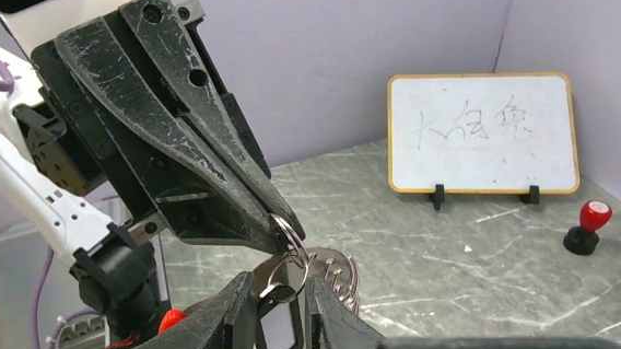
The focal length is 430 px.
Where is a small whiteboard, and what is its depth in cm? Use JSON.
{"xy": [471, 134], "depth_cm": 71.2}
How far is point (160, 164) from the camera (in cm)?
19.5
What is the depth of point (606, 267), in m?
0.589
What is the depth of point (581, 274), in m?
0.585
